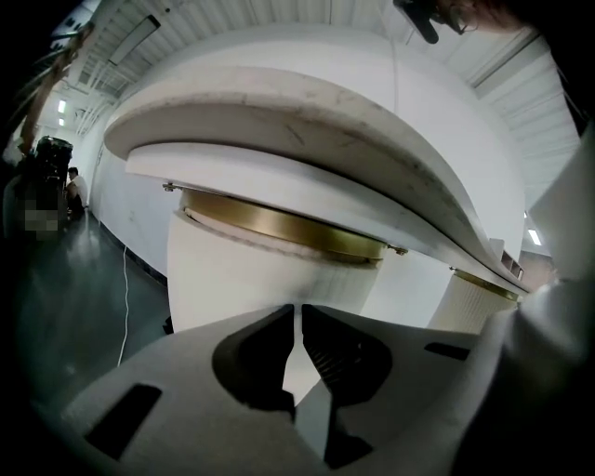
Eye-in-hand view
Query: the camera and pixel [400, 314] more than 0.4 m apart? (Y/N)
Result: Y.
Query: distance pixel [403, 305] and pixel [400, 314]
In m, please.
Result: 0.058
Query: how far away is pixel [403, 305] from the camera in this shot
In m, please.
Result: 0.585
